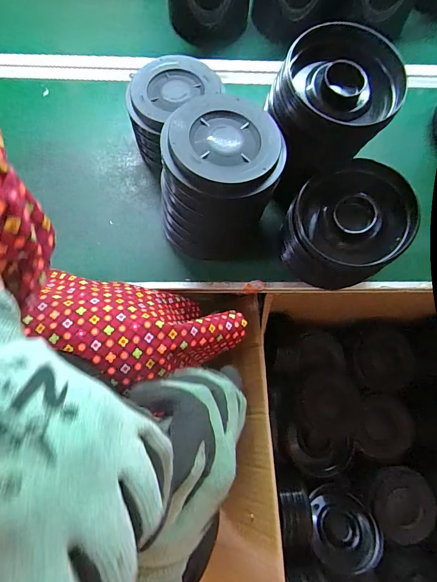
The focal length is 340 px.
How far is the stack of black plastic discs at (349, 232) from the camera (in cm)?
40.1
